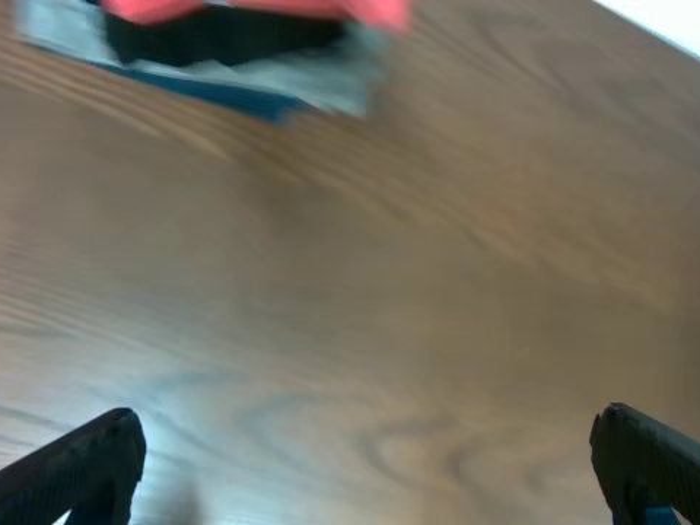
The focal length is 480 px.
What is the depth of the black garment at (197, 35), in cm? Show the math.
Real size ≈ 18.7 cm
Endpoints: (106, 38), (344, 32)
Apparent size = sqrt((344 - 106)^2 + (38 - 32)^2) = 238 px
Distance from the camera = focal length * real size / apparent size = 480 * 18.7 / 238 = 37.7 cm
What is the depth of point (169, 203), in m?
0.415
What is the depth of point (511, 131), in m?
0.541
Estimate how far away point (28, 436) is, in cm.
36.3
